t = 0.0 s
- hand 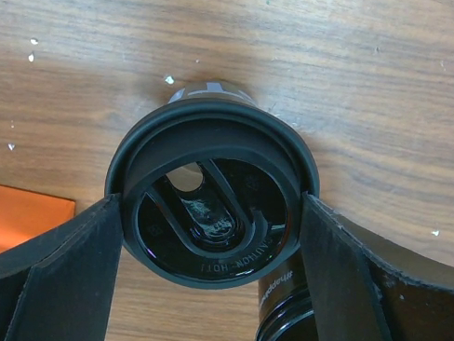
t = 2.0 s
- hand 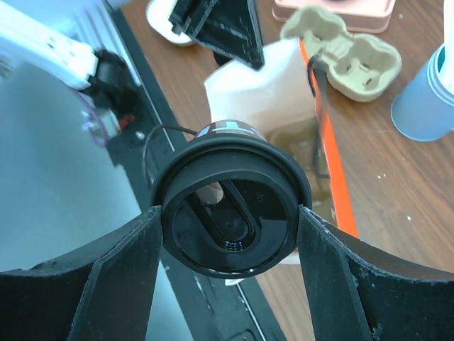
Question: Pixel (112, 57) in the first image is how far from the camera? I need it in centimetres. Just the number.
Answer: 21.7

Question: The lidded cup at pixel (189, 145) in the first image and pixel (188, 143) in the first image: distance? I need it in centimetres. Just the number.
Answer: 0.1

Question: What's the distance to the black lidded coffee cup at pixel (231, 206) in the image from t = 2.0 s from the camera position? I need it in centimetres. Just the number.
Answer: 14.5

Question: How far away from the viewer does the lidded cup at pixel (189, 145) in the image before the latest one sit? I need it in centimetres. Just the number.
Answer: 13.1

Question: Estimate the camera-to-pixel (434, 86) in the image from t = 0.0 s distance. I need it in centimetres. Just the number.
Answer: 23.6

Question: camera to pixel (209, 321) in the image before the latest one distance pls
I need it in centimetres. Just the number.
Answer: 32.6

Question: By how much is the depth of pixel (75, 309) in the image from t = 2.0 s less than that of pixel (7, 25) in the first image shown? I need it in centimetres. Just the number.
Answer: 14.6

